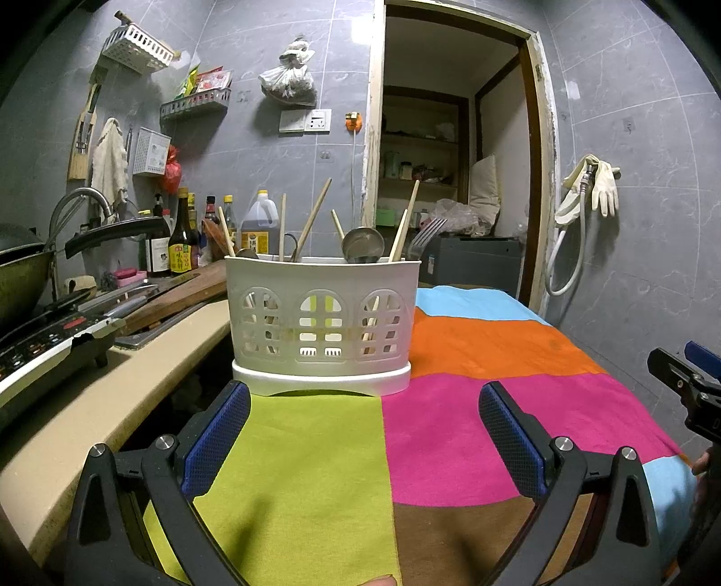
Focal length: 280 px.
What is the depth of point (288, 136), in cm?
77.1
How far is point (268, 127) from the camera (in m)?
0.76
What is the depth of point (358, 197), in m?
0.85
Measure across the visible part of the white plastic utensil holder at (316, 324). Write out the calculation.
Actual span ≈ 17.2 cm
Edge pixels: (231, 323), (411, 331)
Span in the image = √((411 − 231)² + (331 − 323)²) = 180 px
